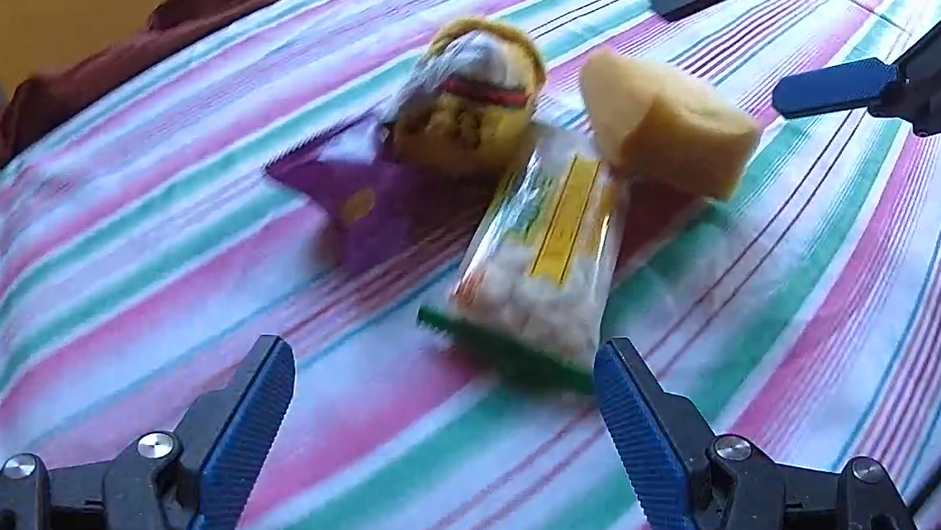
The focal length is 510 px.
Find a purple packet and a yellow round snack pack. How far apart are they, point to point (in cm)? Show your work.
Purple packet: at (353, 198), depth ≈ 18.1 cm
Yellow round snack pack: at (474, 116), depth ≈ 18.4 cm
Gap across the image ≈ 5.3 cm
Depth gap = 18.4 - 18.1 = 0.3 cm
Straight-line distance = sqrt(gap across the image^2 + depth gap^2) = sqrt(5.3^2 + 0.3^2) = 5.3 cm
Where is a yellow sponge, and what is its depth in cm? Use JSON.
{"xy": [672, 119], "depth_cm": 15.7}
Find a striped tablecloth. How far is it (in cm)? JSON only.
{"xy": [130, 288], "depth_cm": 19.5}
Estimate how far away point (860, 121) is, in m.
0.208
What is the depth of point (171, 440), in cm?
7.1
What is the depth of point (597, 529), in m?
0.117
